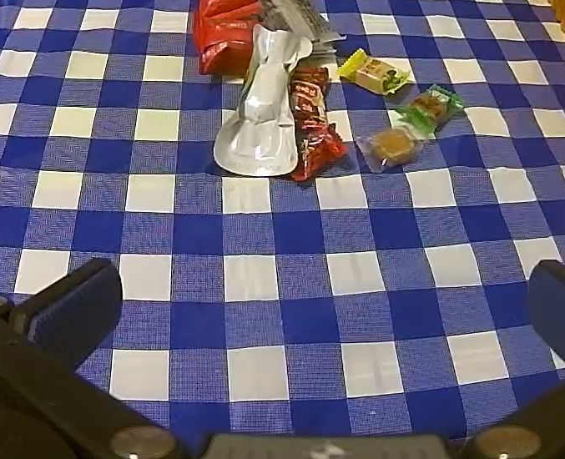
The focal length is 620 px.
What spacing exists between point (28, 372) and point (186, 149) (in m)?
0.308

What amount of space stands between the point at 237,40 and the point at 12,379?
0.359 meters

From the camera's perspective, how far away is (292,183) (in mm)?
368

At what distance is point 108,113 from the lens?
1.278 ft

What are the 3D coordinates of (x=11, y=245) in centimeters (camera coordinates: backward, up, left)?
(-32.2, -1.4, 14.9)

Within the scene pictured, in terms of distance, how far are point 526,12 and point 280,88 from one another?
0.270 metres

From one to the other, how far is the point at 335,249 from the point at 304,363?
7.1 centimetres

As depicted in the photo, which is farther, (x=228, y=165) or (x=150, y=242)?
(x=228, y=165)

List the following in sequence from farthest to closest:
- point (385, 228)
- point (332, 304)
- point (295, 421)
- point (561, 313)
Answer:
point (385, 228) → point (332, 304) → point (295, 421) → point (561, 313)

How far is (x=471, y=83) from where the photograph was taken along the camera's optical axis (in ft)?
1.426

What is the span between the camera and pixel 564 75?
1.472 ft

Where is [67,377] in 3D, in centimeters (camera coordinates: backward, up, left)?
(-7.8, -2.0, 2.8)

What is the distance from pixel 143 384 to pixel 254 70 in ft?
0.689

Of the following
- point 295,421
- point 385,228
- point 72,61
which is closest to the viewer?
point 295,421

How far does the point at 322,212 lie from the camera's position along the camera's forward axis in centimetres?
35.6

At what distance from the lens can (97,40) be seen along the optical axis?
0.432 m

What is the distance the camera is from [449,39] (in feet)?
1.522

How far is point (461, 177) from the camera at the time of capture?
37.6cm

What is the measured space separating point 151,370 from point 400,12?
0.351 metres

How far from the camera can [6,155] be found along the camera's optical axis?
0.358 meters

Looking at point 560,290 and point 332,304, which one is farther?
point 332,304

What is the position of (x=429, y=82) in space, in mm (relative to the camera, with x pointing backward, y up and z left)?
(-432, 105, -106)

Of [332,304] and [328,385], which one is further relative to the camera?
[332,304]
